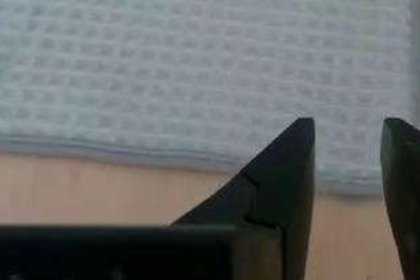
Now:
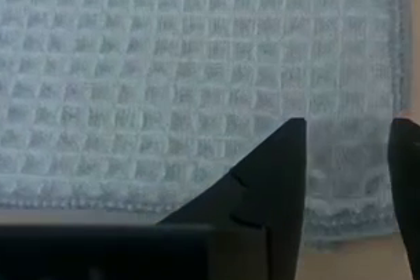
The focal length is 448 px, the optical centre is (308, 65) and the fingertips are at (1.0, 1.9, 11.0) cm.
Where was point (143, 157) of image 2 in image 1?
[232, 127]
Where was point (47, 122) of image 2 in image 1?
[161, 96]
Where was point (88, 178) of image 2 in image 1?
[192, 138]
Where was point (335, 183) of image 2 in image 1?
[369, 154]
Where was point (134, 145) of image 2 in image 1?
[226, 118]
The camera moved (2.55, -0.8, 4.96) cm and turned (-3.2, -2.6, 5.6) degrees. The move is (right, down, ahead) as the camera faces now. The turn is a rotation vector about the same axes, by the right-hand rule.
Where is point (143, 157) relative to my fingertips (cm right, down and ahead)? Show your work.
In image 1: (232, 127)
Lens distortion: small
Without the rotation = (232, 127) rotated by (3.2, 2.6, -5.6) degrees = (258, 107)
Disparity in x = 258 - 143 = 115 px
Pixels from centre = 258 - 308 = -50 px
Depth = (focal length * move right - pixels from centre * move ahead) / disparity = (448 * 2.55 - (-50) * 4.96) / 115 = (1142.4 - (-248)) / 115 = 1390.4 / 115 = 12.1 cm
Right of the camera = (x - centre x) * depth / focal length = (143 - 308) * 12.1 / 448 = -4.5 cm
Down from the camera = (y - centre y) * depth / focal length = (157 - 65) * 12.1 / 448 = 2.5 cm
From the fingertips = (right, down, depth) - fingertips = (-4.5, 2.5, 12.1) - (1.0, 1.9, 11.0) = (-5.5, 0.6, 1.1) cm
Between the fingers? no
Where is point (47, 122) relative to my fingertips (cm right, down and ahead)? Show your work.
In image 1: (161, 96)
Lens distortion: small
Without the rotation = (161, 96) rotated by (3.2, 2.6, -5.6) degrees = (186, 84)
Disparity in x = 186 - 47 = 139 px
Pixels from centre = 186 - 308 = -122 px
Depth = (focal length * move right - pixels from centre * move ahead) / disparity = (448 * 2.55 - (-122) * 4.96) / 139 = (1142.4 - (-605.12)) / 139 = 1747.52 / 139 = 12.6 cm
Right of the camera = (x - centre x) * depth / focal length = (47 - 308) * 12.6 / 448 = -7.3 cm
Down from the camera = (y - centre y) * depth / focal length = (122 - 65) * 12.6 / 448 = 1.6 cm
From the fingertips = (right, down, depth) - fingertips = (-7.3, 1.6, 12.6) - (1.0, 1.9, 11.0) = (-8.3, -0.3, 1.6) cm
Between the fingers? no
